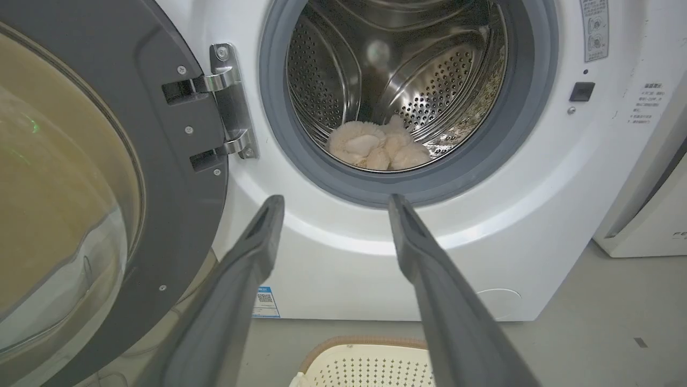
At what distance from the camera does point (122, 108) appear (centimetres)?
22.3 centimetres, roughly.
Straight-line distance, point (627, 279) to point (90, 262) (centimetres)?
About 99.3 centimetres, straight-line.
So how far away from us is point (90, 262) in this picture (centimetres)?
The camera is 18.8 centimetres from point (90, 262).
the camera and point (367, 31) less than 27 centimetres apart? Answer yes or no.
No
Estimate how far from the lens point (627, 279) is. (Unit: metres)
About 0.600 metres from the camera.
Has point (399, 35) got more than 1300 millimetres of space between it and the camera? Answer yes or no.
No
